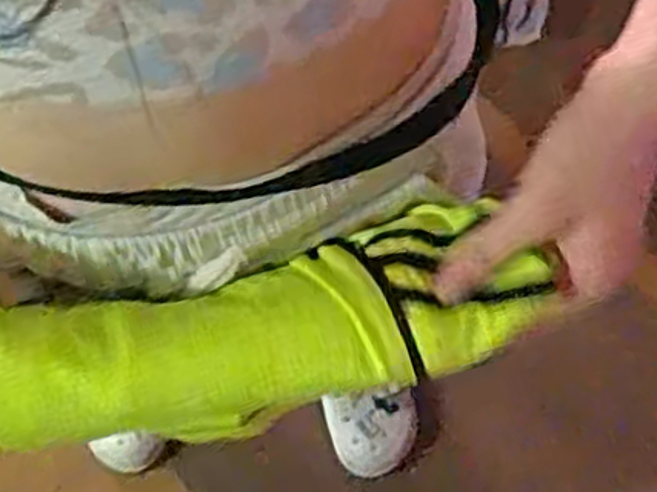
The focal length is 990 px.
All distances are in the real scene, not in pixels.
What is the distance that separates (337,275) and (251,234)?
0.145ft

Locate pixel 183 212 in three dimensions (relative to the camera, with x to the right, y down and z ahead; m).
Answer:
(-0.060, -0.014, 0.414)

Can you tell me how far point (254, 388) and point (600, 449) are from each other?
114.5 centimetres

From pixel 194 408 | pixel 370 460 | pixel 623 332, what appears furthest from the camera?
pixel 623 332

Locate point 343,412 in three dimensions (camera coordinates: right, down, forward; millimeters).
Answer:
(21, 226, 1348)

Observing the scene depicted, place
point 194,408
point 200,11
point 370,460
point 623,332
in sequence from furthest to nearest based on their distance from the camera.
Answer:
1. point 623,332
2. point 370,460
3. point 194,408
4. point 200,11

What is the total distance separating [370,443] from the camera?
1347 mm

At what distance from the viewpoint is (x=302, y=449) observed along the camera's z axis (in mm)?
1458

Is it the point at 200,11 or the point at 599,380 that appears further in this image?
the point at 599,380

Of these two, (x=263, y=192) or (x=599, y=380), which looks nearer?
(x=263, y=192)

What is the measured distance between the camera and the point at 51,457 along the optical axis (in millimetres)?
1460

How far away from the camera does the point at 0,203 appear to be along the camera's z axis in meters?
0.417

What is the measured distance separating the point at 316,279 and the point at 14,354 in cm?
12.3

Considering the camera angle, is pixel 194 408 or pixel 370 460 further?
pixel 370 460

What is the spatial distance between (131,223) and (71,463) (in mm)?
1127

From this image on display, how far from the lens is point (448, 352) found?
15.46 inches

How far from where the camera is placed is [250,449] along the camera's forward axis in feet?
4.779

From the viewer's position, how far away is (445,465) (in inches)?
57.15

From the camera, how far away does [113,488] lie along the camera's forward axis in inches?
57.02

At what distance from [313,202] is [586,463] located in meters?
1.112

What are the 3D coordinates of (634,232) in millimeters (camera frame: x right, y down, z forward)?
(125, -5, 403)

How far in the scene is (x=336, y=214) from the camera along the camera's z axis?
0.448m

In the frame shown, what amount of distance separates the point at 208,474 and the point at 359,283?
3.594ft
